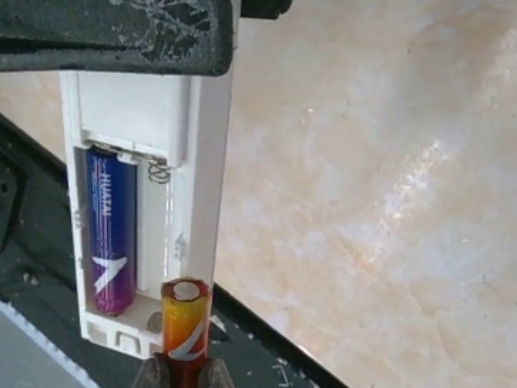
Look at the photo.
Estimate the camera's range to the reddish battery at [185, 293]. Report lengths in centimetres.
13.1 cm
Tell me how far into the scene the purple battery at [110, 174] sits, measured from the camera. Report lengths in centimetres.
12.6 cm
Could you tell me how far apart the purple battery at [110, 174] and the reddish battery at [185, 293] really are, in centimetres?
2.9 cm
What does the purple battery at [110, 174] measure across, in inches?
0.4 in
